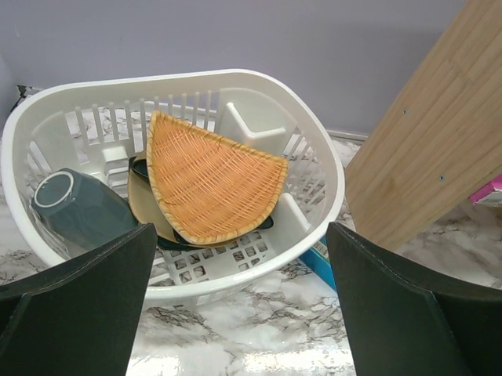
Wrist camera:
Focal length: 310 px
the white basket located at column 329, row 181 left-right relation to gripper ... right
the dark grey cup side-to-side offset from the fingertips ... left by 18.9 centimeters
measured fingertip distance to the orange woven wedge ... 33.4 centimeters
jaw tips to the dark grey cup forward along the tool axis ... 11.9 centimeters
